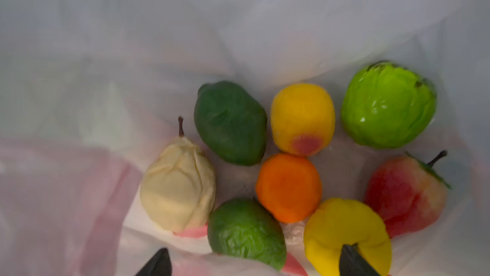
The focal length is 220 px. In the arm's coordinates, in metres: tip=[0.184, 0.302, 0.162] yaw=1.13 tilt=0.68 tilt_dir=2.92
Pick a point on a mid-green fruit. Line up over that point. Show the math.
Mid-green fruit: at (245, 232)
Spot straight below the gripper: (270, 214)
Gap right in the picture ≈ -0.020 m
Gap up in the picture ≈ -0.013 m
Picture right, in the arm's axes = (cos(yaw), sin(yaw)) = (cos(1.13), sin(1.13)) = (0.427, 0.904)
Picture up, in the arm's axes = (-sin(yaw), cos(yaw)) = (-0.904, 0.427)
Move = gap right × picture right + gap up × picture up = -0.020 × (0.427, 0.904) + (-0.013) × (-0.904, 0.427) = (0.003, -0.024) m
New position = tip + move = (0.184, 0.302) + (0.003, -0.024) = (0.187, 0.278) m
Length of the move = √(0.003² + (-0.024)²) = 0.024 m
Lined up before the move (within 0.02 m)? 0.024 ≥ 0.02, so no
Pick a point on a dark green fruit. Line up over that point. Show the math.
Dark green fruit: at (229, 123)
Spot straight below the gripper: (270, 214)
Gap right in the picture ≈ -0.034 m
Gap up in the picture ≈ 0.076 m
Picture right, in the arm's axes = (cos(yaw), sin(yaw)) = (cos(1.13), sin(1.13)) = (0.427, 0.904)
Picture up, in the arm's axes = (-sin(yaw), cos(yaw)) = (-0.904, 0.427)
Move = gap right × picture right + gap up × picture up = -0.034 × (0.427, 0.904) + 0.076 × (-0.904, 0.427) = (-0.083, 0.002) m
New position = tip + move = (0.184, 0.302) + (-0.083, 0.002) = (0.101, 0.304) m
Length of the move = √((-0.083)² + 0.002²) = 0.083 m
Lined up before the move (within 0.02 m)? 0.083 ≥ 0.02, so no
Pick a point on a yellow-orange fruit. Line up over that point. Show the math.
Yellow-orange fruit: at (303, 118)
Spot straight below the gripper: (270, 214)
Gap right in the picture ≈ 0.032 m
Gap up in the picture ≈ 0.078 m
Picture right, in the arm's axes = (cos(yaw), sin(yaw)) = (cos(1.13), sin(1.13)) = (0.427, 0.904)
Picture up, in the arm's axes = (-sin(yaw), cos(yaw)) = (-0.904, 0.427)
Move = gap right × picture right + gap up × picture up = 0.032 × (0.427, 0.904) + 0.078 × (-0.904, 0.427) = (-0.057, 0.062) m
New position = tip + move = (0.184, 0.302) + (-0.057, 0.062) = (0.127, 0.364) m
Length of the move = √((-0.057)² + 0.062²) = 0.084 m
Lined up before the move (within 0.02 m)? 0.084 ≥ 0.02, so no
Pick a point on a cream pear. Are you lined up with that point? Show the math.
Cream pear: at (177, 185)
Spot straight below the gripper: (270, 214)
Gap right in the picture ≈ -0.080 m
Gap up in the picture ≈ 0.024 m
Picture right, in the arm's axes = (cos(yaw), sin(yaw)) = (cos(1.13), sin(1.13)) = (0.427, 0.904)
Picture up, in the arm's axes = (-sin(yaw), cos(yaw)) = (-0.904, 0.427)
Move = gap right × picture right + gap up × picture up = -0.080 × (0.427, 0.904) + 0.024 × (-0.904, 0.427) = (-0.056, -0.062) m
New position = tip + move = (0.184, 0.302) + (-0.056, -0.062) = (0.128, 0.240) m
Length of the move = √((-0.056)² + (-0.062)²) = 0.084 m
Lined up (within 0.02 m)? 0.084 ≥ 0.02, so no
